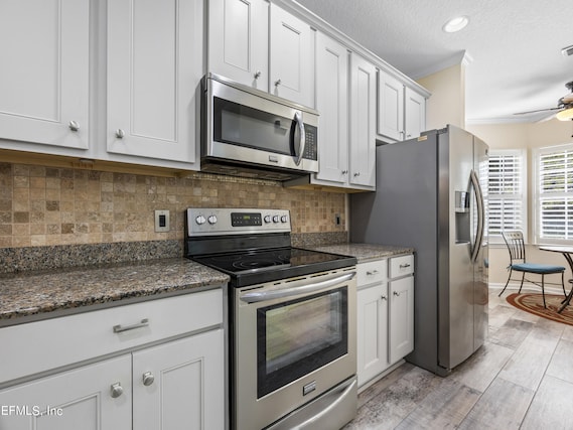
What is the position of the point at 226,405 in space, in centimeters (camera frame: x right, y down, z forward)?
(-25, 78, 114)

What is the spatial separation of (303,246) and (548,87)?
12.0 feet

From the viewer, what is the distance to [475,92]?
11.8ft

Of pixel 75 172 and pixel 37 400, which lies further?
pixel 75 172

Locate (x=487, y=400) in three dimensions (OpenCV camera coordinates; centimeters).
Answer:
(125, 116, 181)

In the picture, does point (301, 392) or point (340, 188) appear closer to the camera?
point (301, 392)

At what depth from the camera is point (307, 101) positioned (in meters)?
1.85

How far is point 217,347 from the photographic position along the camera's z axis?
1107mm

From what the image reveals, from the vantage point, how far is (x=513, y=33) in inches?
96.1

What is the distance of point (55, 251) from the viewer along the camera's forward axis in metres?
1.24

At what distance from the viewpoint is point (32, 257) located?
1.19 m

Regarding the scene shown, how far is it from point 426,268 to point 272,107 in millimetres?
1603

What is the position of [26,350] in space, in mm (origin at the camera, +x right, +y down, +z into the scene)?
(-721, 376, 745)

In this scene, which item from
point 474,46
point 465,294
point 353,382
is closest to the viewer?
point 353,382

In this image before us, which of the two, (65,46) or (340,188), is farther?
(340,188)

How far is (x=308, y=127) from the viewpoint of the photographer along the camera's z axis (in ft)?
5.92

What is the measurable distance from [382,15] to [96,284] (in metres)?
2.56

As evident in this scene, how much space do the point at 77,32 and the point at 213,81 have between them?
1.80 feet

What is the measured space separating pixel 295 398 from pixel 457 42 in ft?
10.0

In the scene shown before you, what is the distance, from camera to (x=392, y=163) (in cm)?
233

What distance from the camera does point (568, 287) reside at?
14.1 ft

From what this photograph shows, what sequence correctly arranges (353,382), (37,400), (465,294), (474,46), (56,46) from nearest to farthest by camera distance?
(37,400) → (56,46) → (353,382) → (465,294) → (474,46)

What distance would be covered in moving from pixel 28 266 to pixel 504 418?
258cm
